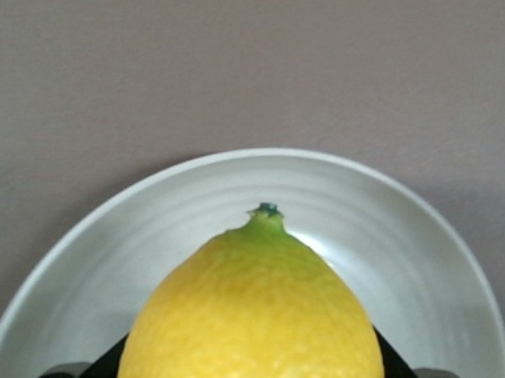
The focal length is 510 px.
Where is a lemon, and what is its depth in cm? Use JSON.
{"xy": [253, 365], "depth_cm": 9.4}
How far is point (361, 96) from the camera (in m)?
0.22
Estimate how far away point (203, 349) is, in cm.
9.6
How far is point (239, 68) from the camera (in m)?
0.21
